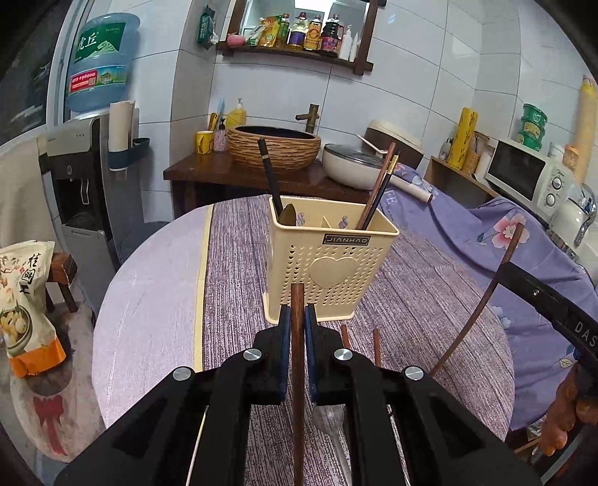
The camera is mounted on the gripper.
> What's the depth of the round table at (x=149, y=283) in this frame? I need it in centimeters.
30.2 centimeters
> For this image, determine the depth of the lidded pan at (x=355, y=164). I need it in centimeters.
74.2 centimeters
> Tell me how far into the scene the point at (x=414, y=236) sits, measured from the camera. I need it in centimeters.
60.1 centimeters
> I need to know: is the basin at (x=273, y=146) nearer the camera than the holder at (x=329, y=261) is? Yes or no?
No
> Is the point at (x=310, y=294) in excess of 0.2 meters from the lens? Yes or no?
Yes
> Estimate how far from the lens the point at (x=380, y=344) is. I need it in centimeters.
29.5 centimeters
